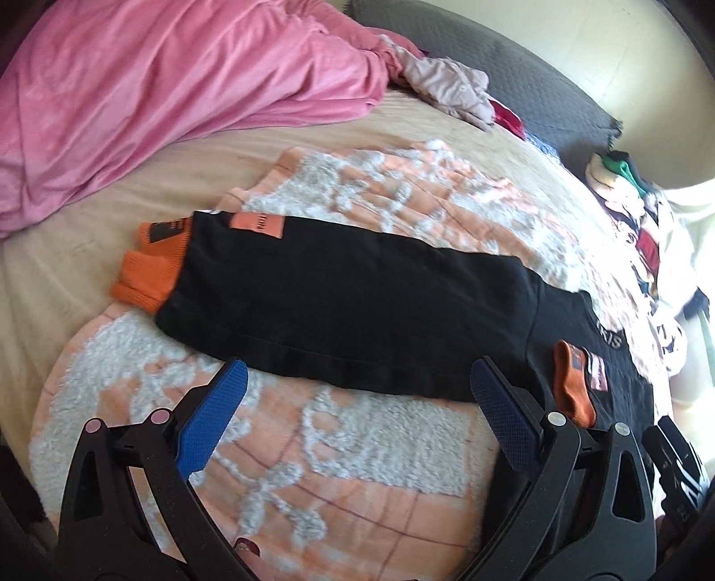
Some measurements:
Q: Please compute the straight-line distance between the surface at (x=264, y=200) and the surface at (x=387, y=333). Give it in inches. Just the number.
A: 5.9
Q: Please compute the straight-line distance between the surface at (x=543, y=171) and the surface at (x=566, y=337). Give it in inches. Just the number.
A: 36.6
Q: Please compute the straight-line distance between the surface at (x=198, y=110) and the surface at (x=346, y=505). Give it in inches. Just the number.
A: 14.8
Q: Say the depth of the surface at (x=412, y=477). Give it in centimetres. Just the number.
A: 13.1
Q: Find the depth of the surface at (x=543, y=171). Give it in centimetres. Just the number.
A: 83.6
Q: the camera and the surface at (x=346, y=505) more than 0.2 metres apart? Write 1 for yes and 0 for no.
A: 0
